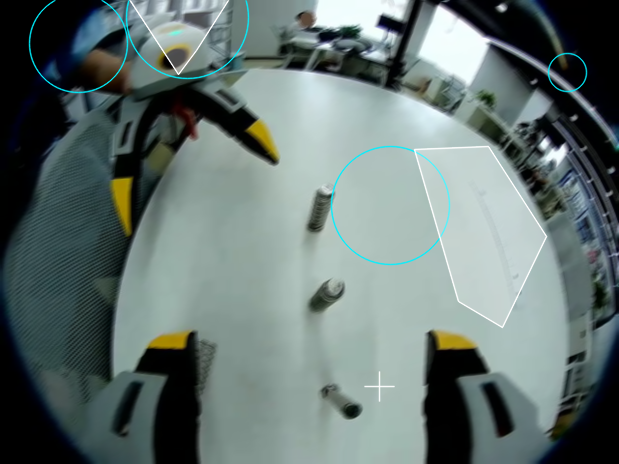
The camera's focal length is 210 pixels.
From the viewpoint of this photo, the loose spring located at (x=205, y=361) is 0.133 meters away.
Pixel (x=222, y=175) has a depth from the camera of 0.232 meters.
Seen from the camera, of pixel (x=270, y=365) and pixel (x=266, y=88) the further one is pixel (x=266, y=88).
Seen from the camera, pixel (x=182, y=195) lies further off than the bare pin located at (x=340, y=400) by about 0.106 meters.
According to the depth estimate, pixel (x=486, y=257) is 0.246 meters from the camera.
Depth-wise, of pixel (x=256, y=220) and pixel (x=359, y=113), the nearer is pixel (x=256, y=220).
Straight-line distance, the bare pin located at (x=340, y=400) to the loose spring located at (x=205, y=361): 0.113 meters.
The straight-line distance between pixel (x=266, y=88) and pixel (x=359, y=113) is 0.233 meters.
